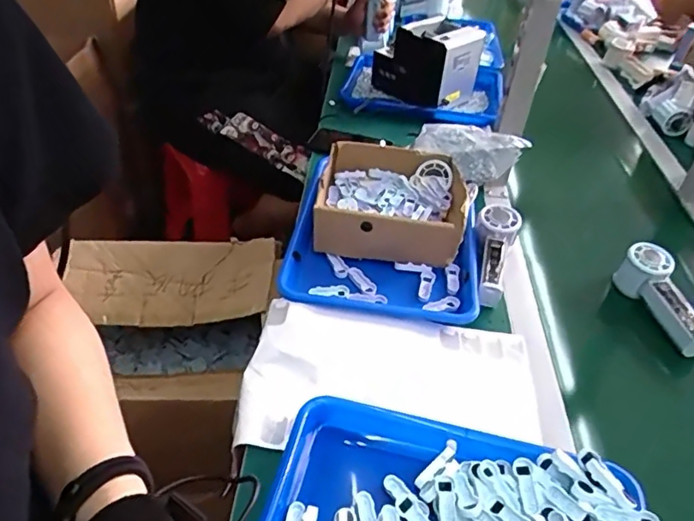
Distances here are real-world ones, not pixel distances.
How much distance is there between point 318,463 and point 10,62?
17.34 inches

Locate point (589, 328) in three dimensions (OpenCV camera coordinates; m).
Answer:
(0.386, 0.109, 0.874)

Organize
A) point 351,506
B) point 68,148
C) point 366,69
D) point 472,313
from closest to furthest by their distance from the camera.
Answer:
point 68,148 < point 351,506 < point 472,313 < point 366,69

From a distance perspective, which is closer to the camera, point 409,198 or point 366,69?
point 409,198

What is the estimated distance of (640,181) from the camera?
3.935ft

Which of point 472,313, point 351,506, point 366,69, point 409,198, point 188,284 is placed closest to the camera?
point 351,506

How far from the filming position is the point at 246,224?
1502mm

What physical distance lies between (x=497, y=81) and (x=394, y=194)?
55.6 centimetres

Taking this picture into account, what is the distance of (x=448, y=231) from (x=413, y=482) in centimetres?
31.6

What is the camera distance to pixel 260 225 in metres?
1.46

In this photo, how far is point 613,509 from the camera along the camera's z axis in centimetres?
49.3

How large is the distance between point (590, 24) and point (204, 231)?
1316 mm

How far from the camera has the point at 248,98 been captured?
1.19m

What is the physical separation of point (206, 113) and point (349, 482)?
3.181 feet

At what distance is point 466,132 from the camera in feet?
3.05

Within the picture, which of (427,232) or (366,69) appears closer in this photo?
(427,232)

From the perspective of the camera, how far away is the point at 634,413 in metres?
0.84

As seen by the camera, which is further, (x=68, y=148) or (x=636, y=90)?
(x=636, y=90)

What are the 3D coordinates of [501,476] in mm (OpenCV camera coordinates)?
(147, 205, 521)

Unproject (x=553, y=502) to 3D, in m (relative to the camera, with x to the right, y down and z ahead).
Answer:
(0.185, 0.218, 0.492)

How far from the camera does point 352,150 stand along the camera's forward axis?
2.873 feet

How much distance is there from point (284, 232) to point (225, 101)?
357mm

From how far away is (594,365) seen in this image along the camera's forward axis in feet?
2.92
